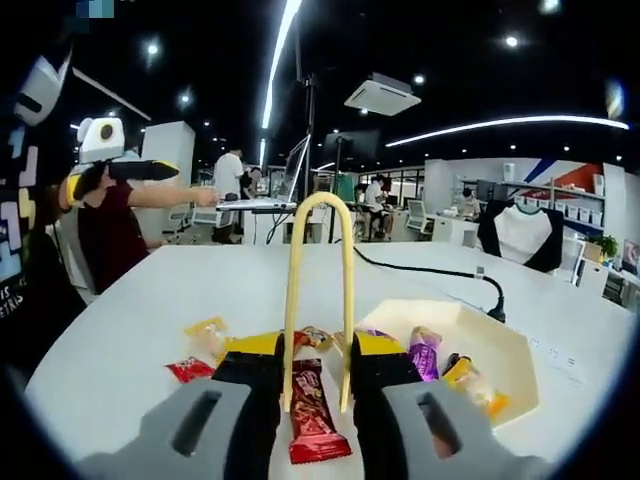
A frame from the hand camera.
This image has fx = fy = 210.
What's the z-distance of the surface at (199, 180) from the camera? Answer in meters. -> 5.112
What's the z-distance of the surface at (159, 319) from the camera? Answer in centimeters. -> 19.1
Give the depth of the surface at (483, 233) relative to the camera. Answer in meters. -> 0.764
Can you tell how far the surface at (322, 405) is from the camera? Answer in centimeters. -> 11.2
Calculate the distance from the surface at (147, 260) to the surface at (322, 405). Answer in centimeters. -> 48.0
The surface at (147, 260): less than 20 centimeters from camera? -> no
